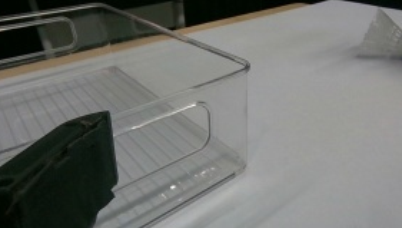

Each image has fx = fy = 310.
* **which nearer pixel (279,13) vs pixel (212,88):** pixel (212,88)
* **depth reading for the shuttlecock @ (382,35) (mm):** 363
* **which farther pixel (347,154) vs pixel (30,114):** pixel (30,114)
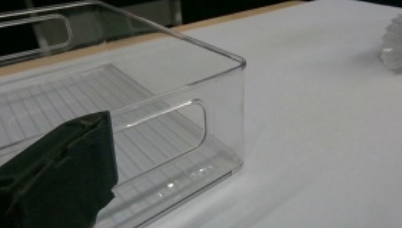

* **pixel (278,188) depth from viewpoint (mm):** 197
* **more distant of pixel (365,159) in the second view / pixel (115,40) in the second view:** pixel (115,40) in the second view
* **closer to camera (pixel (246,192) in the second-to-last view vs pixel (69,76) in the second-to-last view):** pixel (246,192) in the second-to-last view
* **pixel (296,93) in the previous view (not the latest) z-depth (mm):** 309
